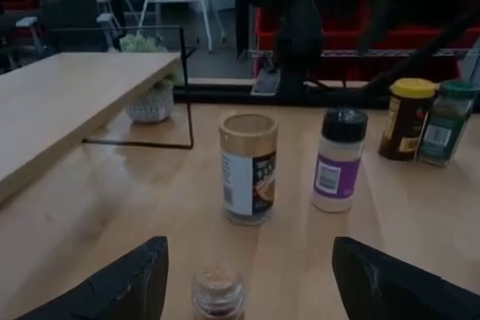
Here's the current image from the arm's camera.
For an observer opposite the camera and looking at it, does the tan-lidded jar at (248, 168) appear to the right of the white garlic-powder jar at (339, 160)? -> yes
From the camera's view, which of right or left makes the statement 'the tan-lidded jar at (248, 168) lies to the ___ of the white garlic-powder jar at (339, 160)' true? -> left
